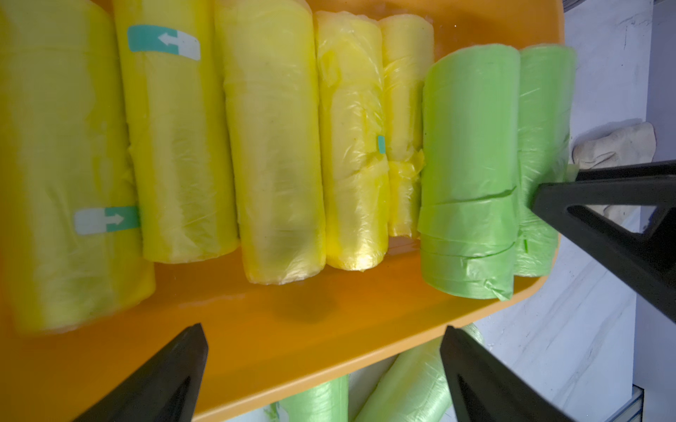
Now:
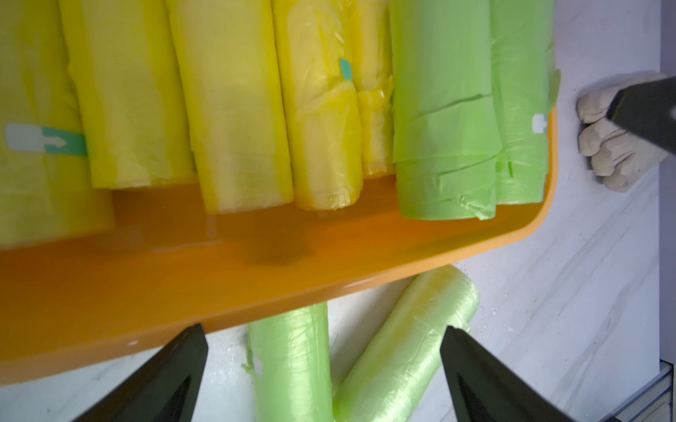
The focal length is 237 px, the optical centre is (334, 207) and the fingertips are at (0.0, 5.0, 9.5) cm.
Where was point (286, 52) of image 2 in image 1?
[328, 130]
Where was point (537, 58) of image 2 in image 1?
[555, 150]
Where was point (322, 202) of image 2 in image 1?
[351, 264]
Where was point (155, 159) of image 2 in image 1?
[207, 236]
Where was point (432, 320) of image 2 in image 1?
[441, 367]
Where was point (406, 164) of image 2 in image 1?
[434, 239]
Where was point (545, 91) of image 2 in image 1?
[560, 177]
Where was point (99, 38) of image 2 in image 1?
[162, 124]
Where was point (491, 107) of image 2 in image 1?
[515, 199]
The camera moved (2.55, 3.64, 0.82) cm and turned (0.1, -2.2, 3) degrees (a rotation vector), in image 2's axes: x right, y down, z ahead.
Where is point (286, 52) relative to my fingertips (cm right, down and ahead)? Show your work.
Match in image 1: (328, 130)
Lens distortion: small
With the camera's turn undone = (328, 130) rotated by (-0.1, 2.2, -3) degrees = (333, 131)
Disparity in y = 131 − 52 = 79 px
Pixels from centre = 131 − 207 = -76 px
Depth = (focal length × move down − pixels from centre × move ahead) / disparity = (237 × 3.64 − (-76) × 0.82) / 79 = (862.68 − (-62.32)) / 79 = 925 / 79 = 11.7 cm
Right of the camera ≈ -2.4 cm
Down from the camera ≈ -7.2 cm
From the fingertips = (right, down, depth) − fingertips = (-2.4, -7.2, 11.7) − (0.0, 5.0, 9.5) = (-2.4, -12.2, 2.2) cm
Between the fingers? no
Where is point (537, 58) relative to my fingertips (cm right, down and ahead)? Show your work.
Match in image 1: (555, 150)
Lens distortion: small
With the camera's turn undone = (555, 150) rotated by (-0.1, 2.2, -3) degrees = (569, 136)
Disparity in y = 136 − 58 = 78 px
Pixels from centre = 136 − 207 = -71 px
Depth = (focal length × move down − pixels from centre × move ahead) / disparity = (237 × 3.64 − (-71) × 0.82) / 78 = (862.68 − (-58.22)) / 78 = 920.9 / 78 = 11.8 cm
Right of the camera ≈ 10.2 cm
Down from the camera ≈ -7.0 cm
From the fingertips = (right, down, depth) − fingertips = (10.2, -7.0, 11.8) − (0.0, 5.0, 9.5) = (10.2, -12.0, 2.3) cm
Between the fingers? no
